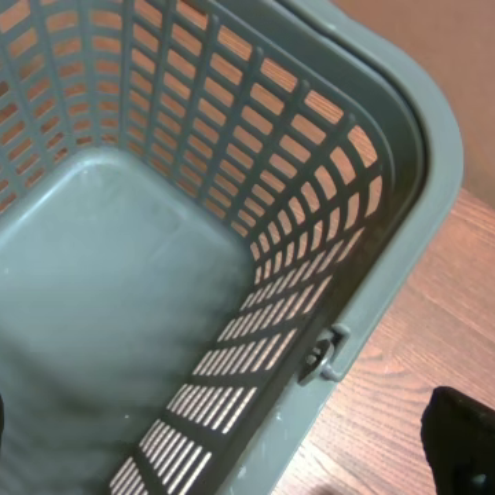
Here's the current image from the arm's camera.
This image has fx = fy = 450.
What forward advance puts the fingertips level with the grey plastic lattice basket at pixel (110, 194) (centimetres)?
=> approximately 37.5 centimetres
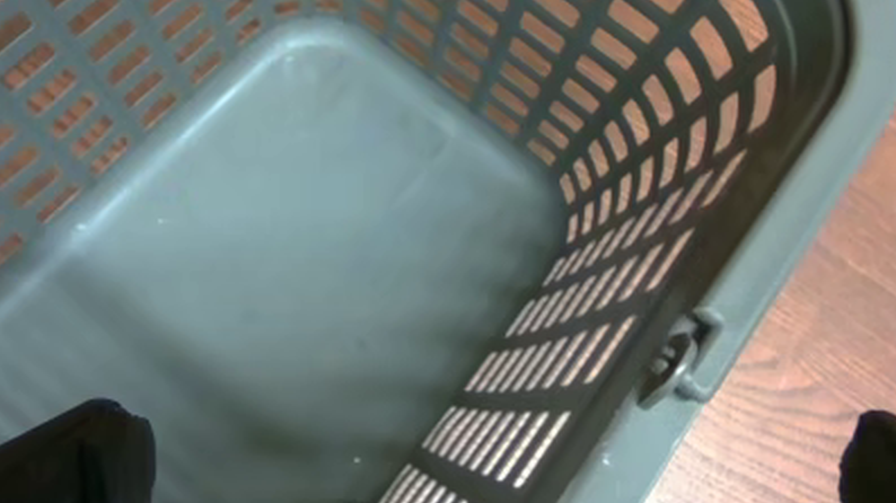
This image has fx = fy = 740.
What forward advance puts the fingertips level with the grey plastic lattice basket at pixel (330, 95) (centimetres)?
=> approximately 37.5 centimetres
